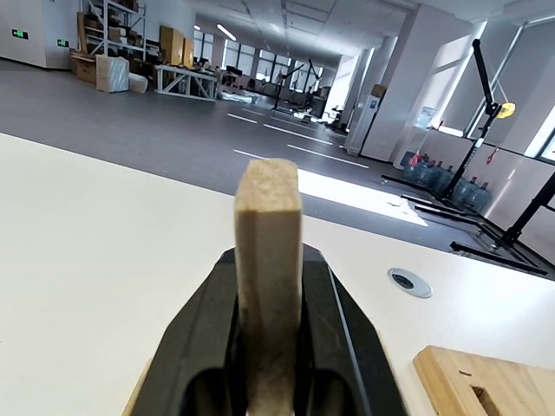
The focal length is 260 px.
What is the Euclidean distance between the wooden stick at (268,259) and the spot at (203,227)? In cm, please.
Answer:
That's roughly 31.4 cm.
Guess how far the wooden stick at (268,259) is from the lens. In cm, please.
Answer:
It's about 5.6 cm away.
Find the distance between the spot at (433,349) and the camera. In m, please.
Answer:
Roughly 0.227 m from the viewpoint.
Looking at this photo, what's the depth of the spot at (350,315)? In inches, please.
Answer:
Close to 2.5 in.
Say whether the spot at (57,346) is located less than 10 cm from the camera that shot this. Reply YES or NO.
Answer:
NO.
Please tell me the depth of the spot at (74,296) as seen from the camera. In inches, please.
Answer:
8.5 in or so.
